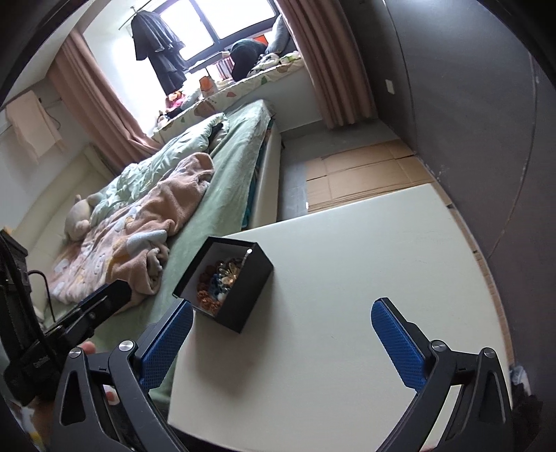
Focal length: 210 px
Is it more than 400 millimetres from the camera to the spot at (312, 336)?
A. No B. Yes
A.

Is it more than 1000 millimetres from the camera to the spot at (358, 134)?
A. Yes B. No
A.

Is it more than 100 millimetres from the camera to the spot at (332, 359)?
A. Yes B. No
A.

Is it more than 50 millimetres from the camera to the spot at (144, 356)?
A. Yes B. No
A.

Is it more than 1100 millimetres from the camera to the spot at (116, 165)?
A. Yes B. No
A.

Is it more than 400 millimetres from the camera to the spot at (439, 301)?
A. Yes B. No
B.

